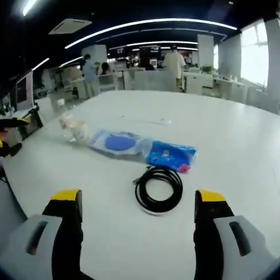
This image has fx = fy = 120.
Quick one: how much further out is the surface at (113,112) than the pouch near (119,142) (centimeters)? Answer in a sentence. Seen from the camera, the surface at (113,112) lies further off than the pouch near (119,142) by about 26.6 cm.
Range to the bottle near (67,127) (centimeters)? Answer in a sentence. The z-distance from the camera to the bottle near (67,127) is 42.0 cm.
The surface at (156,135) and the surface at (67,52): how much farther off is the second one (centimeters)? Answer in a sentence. In this image, the surface at (67,52) is behind the surface at (156,135) by roughly 334.5 cm.
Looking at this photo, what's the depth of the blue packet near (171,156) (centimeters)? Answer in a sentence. From the viewpoint of this photo, the blue packet near (171,156) is 35.1 cm away.
